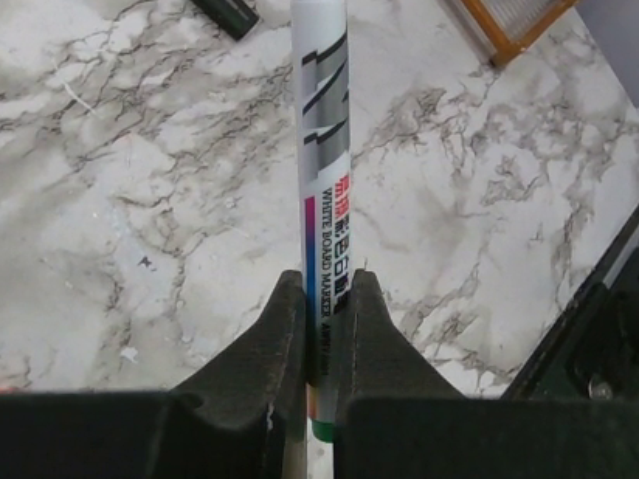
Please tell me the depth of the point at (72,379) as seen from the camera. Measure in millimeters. 289 mm.
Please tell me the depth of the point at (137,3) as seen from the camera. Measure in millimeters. 362 mm.
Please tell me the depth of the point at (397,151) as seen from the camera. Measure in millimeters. 445 mm.
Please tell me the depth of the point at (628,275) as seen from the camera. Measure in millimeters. 555 mm.
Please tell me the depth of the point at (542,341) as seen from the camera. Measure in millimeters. 474 mm.
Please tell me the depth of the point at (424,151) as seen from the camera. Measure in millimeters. 461 mm.
